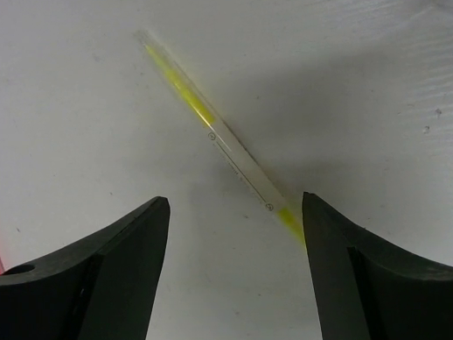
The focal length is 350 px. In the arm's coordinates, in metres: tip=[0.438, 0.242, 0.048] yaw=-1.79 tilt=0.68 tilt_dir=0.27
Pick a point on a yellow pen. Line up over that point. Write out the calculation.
Yellow pen: pixel (242, 163)
Spot straight below the gripper: (249, 188)
Error right in the picture ≈ -0.003 m
Error up in the picture ≈ 0.013 m
Picture right, in the arm's axes = (cos(yaw), sin(yaw)) = (cos(-1.79), sin(-1.79)) = (-0.217, -0.976)
Picture up, in the arm's axes = (-sin(yaw), cos(yaw)) = (0.976, -0.217)
Move = error right × picture right + error up × picture up = -0.003 × (-0.217, -0.976) + 0.013 × (0.976, -0.217) = (0.013, 0.000) m
Goal = tip + move = (0.438, 0.242) + (0.013, 0.000) = (0.451, 0.242) m
Distance to move = √(0.013² + 0.000²) = 0.013 m
Lined up before the move (within 0.02 m)? 0.013 < 0.02, so yes
